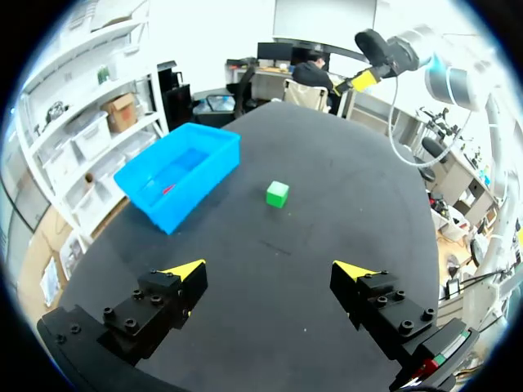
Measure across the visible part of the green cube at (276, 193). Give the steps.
Physical size ≈ 4.2 cm
Edges: (272, 205), (281, 183)
Size in pixels = sqrt((281 - 272)^2 + (205 - 183)^2) = 24 px
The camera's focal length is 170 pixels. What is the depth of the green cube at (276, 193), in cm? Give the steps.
Depth = focal length * physical size / size in pixels = 170 * 4.2 / 24 = 29.8 cm
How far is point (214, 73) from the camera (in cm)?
186.5
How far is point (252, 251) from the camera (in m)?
0.244
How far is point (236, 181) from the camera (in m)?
0.339
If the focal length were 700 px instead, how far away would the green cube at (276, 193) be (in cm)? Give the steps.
Depth = focal length * physical size / size in pixels = 700 * 4.2 / 24 = 122.5 cm
